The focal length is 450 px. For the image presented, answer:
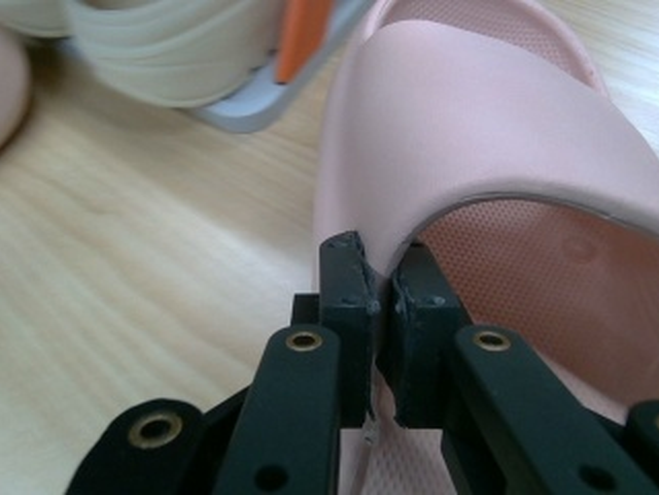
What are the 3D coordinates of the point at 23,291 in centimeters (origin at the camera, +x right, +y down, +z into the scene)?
(-14.2, 2.1, 20.8)

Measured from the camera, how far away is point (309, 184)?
219 millimetres

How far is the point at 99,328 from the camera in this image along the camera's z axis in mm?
196

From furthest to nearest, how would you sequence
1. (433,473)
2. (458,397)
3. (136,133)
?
(136,133), (433,473), (458,397)

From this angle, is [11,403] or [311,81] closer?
[11,403]

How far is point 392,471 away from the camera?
0.409ft

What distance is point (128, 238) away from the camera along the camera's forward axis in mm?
215

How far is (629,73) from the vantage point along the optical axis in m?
0.230

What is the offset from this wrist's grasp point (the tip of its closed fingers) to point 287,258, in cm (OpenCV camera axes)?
(-2.9, -0.1, 9.0)

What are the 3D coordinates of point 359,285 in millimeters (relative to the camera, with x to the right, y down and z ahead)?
(6, 7, 82)

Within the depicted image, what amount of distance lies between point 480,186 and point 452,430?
44 millimetres

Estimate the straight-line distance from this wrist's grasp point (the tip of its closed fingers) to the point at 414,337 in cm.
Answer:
3.8

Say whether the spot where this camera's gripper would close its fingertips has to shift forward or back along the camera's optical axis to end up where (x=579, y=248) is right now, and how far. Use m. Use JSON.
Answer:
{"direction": "forward", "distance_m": 0.041}

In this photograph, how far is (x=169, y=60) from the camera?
7.95 inches

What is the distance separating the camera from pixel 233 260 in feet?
0.671

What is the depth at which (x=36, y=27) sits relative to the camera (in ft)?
0.832

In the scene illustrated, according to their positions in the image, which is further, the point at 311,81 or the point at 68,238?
the point at 311,81

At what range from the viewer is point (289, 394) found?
0.060 metres

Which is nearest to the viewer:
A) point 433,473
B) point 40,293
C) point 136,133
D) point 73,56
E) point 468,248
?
point 433,473

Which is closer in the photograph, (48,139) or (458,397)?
(458,397)

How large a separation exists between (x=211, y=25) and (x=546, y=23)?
0.146m

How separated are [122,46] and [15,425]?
0.165 m

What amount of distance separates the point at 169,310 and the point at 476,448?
15.8cm

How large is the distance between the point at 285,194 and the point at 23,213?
135 mm

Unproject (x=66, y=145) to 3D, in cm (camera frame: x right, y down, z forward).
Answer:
(-14.4, -5.6, 24.6)

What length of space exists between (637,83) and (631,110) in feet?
0.063

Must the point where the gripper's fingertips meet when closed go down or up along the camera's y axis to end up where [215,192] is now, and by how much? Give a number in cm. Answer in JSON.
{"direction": "up", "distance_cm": 3.3}
